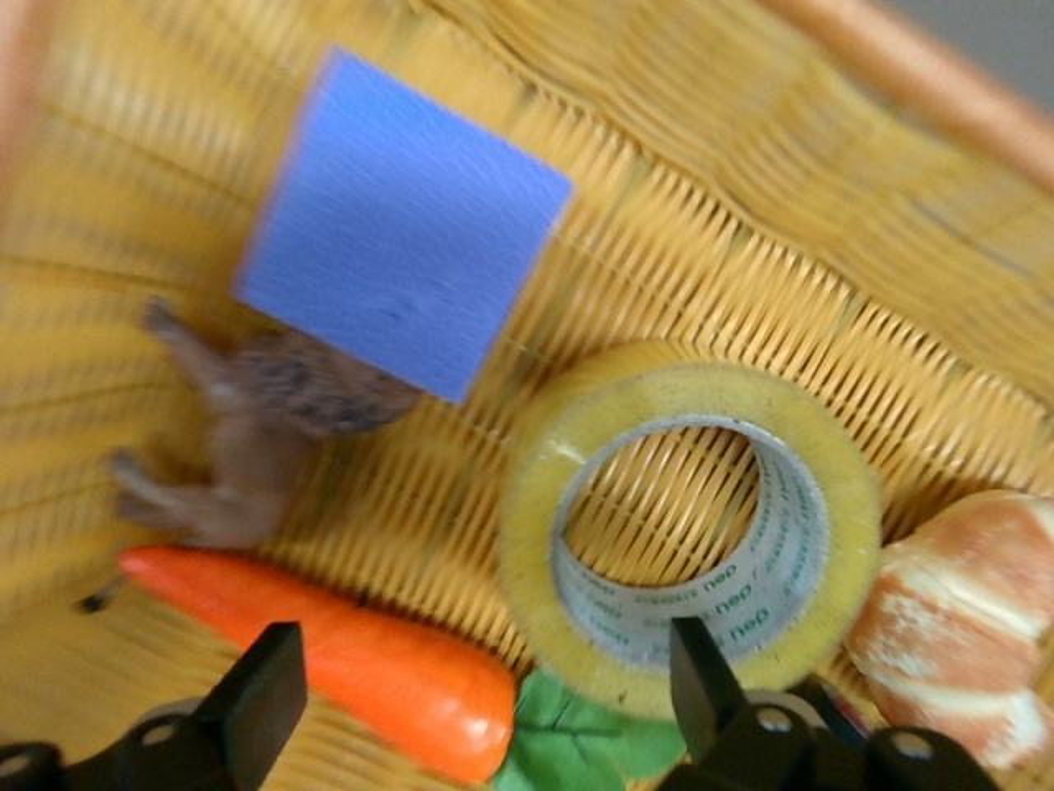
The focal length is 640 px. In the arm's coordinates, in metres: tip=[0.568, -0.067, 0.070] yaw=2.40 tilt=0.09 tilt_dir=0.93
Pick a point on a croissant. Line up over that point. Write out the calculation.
Croissant: at (942, 641)
Spot straight below the gripper: (492, 588)
Gap right in the image ≈ 0.140 m
Gap up in the image ≈ -0.025 m
Image right, in the arm's axes = (cos(yaw), sin(yaw)) = (cos(2.40), sin(2.40)) = (-0.737, 0.675)
Image up, in the arm's axes = (-sin(yaw), cos(yaw)) = (-0.675, -0.737)
Move = gap right × image right + gap up × image up = 0.140 × (-0.737, 0.675) + (-0.025) × (-0.675, -0.737) = (-0.086, 0.113) m
New position = tip + move = (0.568, -0.067) + (-0.086, 0.113) = (0.482, 0.046) m
Distance to move = √((-0.086)² + 0.113²) = 0.142 m
Lined up to begin with (within 0.02 m)? 0.142 ≥ 0.02, so no
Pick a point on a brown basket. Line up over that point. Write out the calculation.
Brown basket: at (769, 218)
Spot straight below the gripper: (492, 588)
Gap right in the image ≈ 0.090 m
Gap up in the image ≈ 0.105 m
Image right, in the arm's axes = (cos(yaw), sin(yaw)) = (cos(2.40), sin(2.40)) = (-0.737, 0.675)
Image up, in the arm's axes = (-sin(yaw), cos(yaw)) = (-0.675, -0.737)
Move = gap right × image right + gap up × image up = 0.090 × (-0.737, 0.675) + 0.105 × (-0.675, -0.737) = (-0.137, -0.017) m
New position = tip + move = (0.568, -0.067) + (-0.137, -0.017) = (0.431, -0.084) m
Distance to move = √((-0.137)² + (-0.017)²) = 0.138 m
Lined up to begin with (within 0.02 m)? 0.138 ≥ 0.02, so no
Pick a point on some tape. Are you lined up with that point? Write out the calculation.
Tape: at (778, 605)
Spot straight below the gripper: (492, 588)
Gap right in the image ≈ 0.090 m
Gap up in the image ≈ -0.015 m
Image right, in the arm's axes = (cos(yaw), sin(yaw)) = (cos(2.40), sin(2.40)) = (-0.737, 0.675)
Image up, in the arm's axes = (-sin(yaw), cos(yaw)) = (-0.675, -0.737)
Move = gap right × image right + gap up × image up = 0.090 × (-0.737, 0.675) + (-0.015) × (-0.675, -0.737) = (-0.056, 0.072) m
New position = tip + move = (0.568, -0.067) + (-0.056, 0.072) = (0.512, 0.005) m
Distance to move = √((-0.056)² + 0.072²) = 0.091 m
Lined up (within 0.02 m)? 0.091 ≥ 0.02, so no
